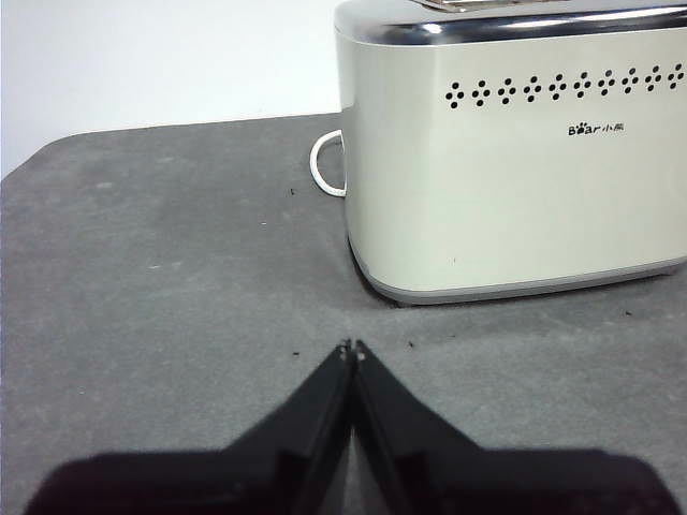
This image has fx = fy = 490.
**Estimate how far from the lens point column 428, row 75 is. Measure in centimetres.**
It's roughly 24.2 cm from the lens.

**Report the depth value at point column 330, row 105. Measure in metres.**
Close to 0.754 m.

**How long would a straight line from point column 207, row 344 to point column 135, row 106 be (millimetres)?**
Close to 528 mm.

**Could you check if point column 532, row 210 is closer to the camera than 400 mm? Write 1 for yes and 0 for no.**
1

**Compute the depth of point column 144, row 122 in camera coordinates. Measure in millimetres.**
Looks like 725 mm.

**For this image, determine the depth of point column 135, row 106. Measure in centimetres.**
The depth is 71.1 cm.

